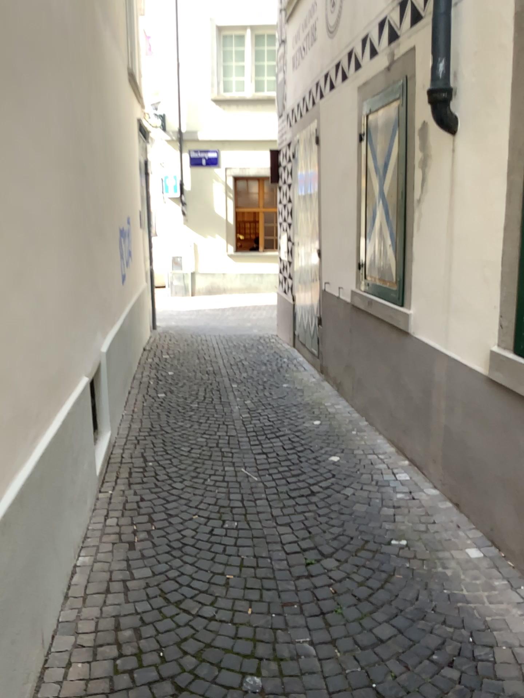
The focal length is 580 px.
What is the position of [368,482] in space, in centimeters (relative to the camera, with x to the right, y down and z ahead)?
(70, 93, 378)

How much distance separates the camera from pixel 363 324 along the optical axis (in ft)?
16.1

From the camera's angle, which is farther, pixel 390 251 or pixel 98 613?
pixel 390 251

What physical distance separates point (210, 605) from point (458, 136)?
267cm

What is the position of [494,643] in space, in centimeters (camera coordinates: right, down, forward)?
(92, 119, 228)

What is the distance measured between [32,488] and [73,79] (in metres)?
2.24

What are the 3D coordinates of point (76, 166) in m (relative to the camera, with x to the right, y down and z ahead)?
(-1.00, -0.95, 3.14)

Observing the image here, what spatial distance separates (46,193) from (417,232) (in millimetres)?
2346

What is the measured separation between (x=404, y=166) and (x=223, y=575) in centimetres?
284

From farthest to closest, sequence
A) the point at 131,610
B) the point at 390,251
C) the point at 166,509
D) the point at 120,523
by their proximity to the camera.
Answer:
the point at 390,251, the point at 166,509, the point at 120,523, the point at 131,610

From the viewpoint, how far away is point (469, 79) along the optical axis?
9.62 feet

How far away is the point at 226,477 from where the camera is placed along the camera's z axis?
154 inches

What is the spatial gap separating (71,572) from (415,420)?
238 centimetres

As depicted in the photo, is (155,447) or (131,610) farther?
(155,447)

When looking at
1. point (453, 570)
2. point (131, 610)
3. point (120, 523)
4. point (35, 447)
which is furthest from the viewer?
point (120, 523)

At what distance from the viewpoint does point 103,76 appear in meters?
4.71

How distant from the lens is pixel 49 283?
246 cm

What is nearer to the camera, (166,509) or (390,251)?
(166,509)

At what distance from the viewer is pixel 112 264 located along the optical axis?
4.75m

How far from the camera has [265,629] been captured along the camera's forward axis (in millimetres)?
2395

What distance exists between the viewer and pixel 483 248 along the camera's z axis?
116 inches

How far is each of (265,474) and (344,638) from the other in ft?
5.48

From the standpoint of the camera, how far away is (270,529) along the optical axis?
3227 mm
